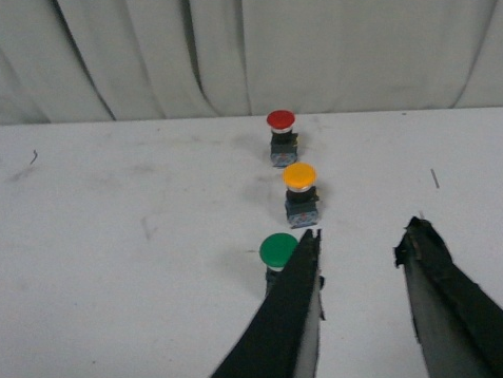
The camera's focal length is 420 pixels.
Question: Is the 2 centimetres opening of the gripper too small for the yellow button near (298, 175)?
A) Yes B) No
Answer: A

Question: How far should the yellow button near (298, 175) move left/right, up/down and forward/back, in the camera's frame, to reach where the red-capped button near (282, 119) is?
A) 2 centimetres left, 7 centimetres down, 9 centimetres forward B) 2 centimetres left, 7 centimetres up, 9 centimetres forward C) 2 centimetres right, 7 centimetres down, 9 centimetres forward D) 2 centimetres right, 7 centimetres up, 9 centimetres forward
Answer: B

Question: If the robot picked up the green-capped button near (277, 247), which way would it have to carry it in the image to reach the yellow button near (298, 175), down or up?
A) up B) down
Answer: A

